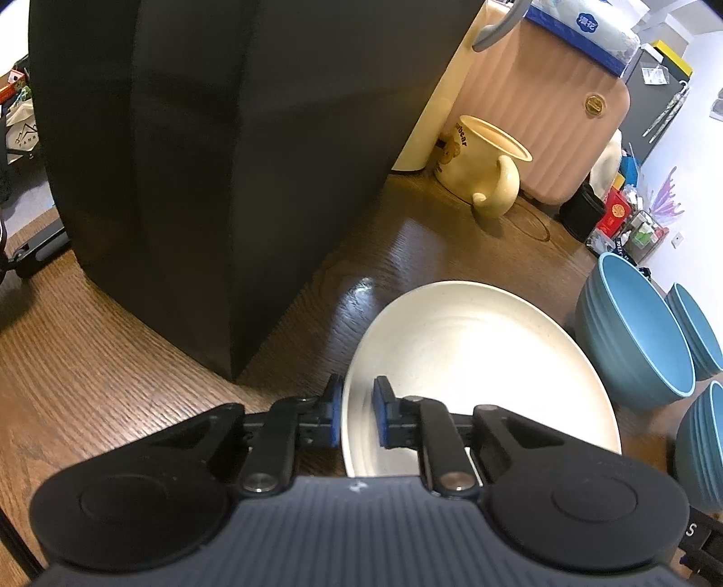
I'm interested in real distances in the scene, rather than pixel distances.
What's the spatial distance between pixel (x=406, y=221) and pixel (x=148, y=203)? No need to be exact.
Around 234 mm
how far is pixel (x=287, y=429) from pixel (x=326, y=272) in real life
No need to be exact.
Around 152 mm
what is distance of pixel (x=511, y=241) to the camera
No need to be exact.
Around 335 mm
What distance is pixel (x=287, y=429) from the camera at? No need to be exact.
Around 82 mm
How far off is pixel (x=148, y=203) from whoever took this picture? No need to be exact.
Around 89 mm
